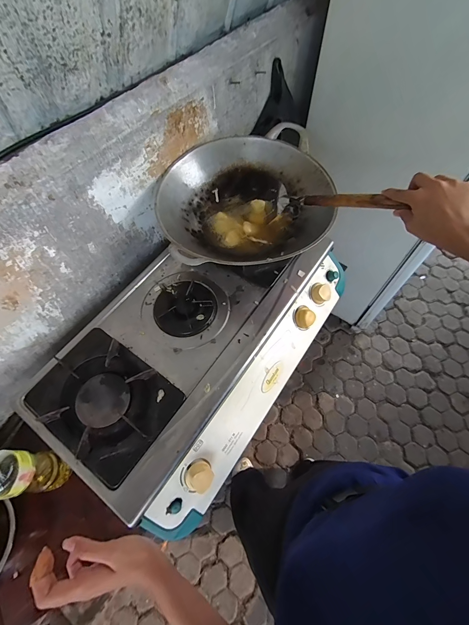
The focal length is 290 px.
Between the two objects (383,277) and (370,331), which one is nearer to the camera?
(383,277)

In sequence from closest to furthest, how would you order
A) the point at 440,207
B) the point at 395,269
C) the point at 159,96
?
the point at 440,207
the point at 159,96
the point at 395,269

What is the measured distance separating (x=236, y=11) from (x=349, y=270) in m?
0.980

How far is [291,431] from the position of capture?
1319 millimetres

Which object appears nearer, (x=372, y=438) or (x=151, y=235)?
(x=151, y=235)

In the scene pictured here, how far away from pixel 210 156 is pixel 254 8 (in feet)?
1.445

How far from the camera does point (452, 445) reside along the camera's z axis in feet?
4.216

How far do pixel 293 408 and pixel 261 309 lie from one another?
0.896 meters

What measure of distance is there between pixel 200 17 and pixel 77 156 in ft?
1.424

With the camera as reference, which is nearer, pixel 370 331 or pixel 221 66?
pixel 221 66

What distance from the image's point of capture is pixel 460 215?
363 mm

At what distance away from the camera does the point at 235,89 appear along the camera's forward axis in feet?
2.273

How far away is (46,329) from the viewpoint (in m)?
0.628

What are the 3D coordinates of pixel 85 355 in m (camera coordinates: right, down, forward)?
(-0.310, 0.089, 0.595)

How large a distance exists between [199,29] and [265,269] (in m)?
0.556

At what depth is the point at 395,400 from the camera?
139.3cm

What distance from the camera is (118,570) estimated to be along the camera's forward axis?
304mm

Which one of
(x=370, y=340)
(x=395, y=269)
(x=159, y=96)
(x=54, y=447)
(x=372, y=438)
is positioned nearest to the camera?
(x=54, y=447)

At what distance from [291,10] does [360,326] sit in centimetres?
123.6

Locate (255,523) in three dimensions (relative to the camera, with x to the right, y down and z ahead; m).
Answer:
(0.052, 0.532, 0.721)

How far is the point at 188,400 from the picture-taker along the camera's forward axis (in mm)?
548

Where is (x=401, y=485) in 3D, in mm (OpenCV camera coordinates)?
(182, 189, 312)

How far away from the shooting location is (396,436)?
132.0cm
